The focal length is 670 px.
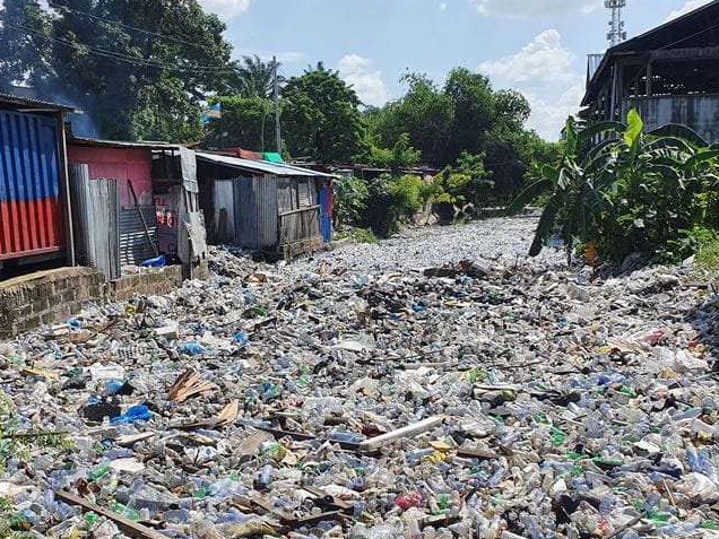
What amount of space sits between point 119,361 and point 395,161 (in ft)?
83.2

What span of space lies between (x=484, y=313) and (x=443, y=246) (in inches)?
480

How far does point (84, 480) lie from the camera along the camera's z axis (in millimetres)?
4264

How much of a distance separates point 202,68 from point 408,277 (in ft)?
78.1

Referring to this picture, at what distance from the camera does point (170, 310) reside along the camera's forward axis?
1021 centimetres

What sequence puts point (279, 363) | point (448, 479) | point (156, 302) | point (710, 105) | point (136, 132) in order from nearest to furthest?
point (448, 479) < point (279, 363) < point (156, 302) < point (710, 105) < point (136, 132)

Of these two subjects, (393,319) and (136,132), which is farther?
(136,132)

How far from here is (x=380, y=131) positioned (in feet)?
135

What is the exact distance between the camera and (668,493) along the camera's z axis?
3.44 m

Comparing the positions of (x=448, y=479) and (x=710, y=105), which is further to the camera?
(x=710, y=105)

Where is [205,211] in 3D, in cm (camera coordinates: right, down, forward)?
(-375, -141, 1685)

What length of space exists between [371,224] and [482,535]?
2290 centimetres

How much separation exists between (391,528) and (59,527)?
179 centimetres

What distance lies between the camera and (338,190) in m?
23.7

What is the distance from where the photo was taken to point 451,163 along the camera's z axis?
40.3m

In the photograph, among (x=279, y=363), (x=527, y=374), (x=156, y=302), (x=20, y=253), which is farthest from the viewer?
(x=156, y=302)

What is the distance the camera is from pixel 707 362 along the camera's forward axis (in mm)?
5574

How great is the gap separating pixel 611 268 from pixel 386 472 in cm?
899

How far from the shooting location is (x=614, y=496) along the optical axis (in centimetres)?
346

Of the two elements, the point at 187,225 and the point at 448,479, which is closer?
the point at 448,479

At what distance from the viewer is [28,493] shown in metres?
4.15

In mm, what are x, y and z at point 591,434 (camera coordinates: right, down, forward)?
(1545, 1098, 4370)

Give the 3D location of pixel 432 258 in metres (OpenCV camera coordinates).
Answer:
(1.97, -0.30, 18.01)
